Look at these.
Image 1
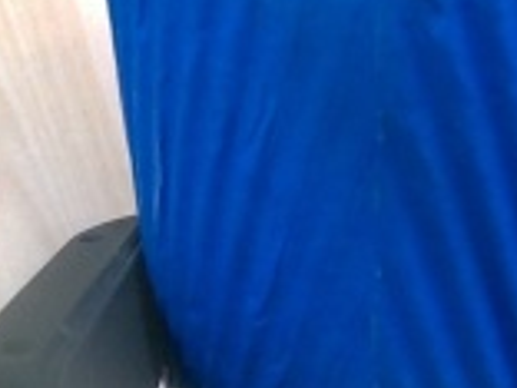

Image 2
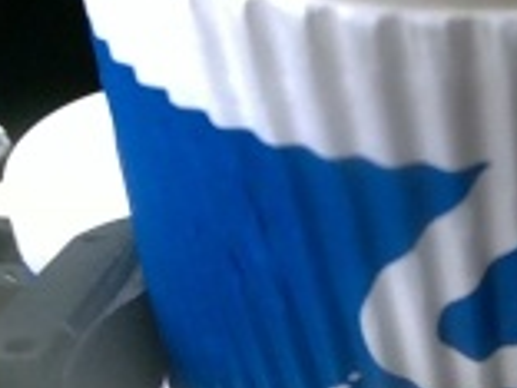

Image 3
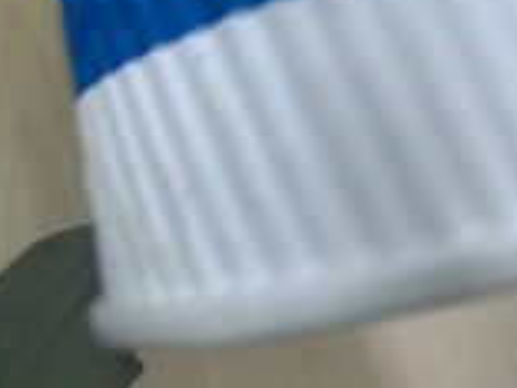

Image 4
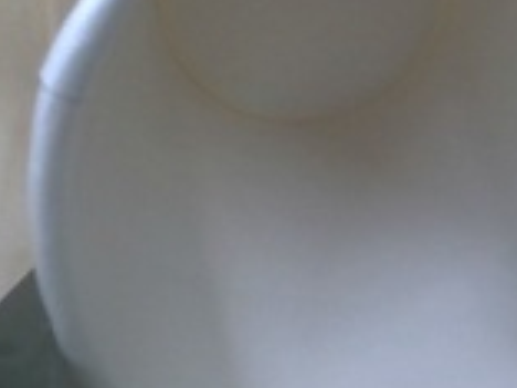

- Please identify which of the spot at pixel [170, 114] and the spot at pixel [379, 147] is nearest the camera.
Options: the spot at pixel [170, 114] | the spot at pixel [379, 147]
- the spot at pixel [170, 114]
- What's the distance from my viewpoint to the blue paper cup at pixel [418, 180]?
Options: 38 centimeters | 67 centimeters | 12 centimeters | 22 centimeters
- 12 centimeters
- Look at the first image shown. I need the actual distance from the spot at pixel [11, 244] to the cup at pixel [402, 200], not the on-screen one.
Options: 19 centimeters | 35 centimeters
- 19 centimeters
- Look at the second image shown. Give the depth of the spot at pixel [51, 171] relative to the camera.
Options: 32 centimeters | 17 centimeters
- 17 centimeters
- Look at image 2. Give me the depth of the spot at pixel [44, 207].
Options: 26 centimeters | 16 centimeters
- 16 centimeters
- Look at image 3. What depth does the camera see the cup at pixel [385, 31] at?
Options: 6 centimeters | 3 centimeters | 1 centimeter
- 6 centimeters
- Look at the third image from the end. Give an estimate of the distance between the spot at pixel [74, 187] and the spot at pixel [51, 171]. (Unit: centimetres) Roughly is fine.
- 1 centimeter.
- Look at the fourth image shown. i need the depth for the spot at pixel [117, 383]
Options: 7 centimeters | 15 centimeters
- 7 centimeters
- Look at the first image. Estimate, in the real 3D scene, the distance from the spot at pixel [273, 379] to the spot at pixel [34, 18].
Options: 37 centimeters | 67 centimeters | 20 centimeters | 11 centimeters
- 20 centimeters
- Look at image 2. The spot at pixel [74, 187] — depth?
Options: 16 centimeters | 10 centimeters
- 16 centimeters
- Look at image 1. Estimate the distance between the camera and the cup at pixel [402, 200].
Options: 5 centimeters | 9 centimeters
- 5 centimeters
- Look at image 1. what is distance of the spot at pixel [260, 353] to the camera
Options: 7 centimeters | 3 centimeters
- 7 centimeters
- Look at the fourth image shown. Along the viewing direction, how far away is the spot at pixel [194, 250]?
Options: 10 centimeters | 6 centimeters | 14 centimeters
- 10 centimeters
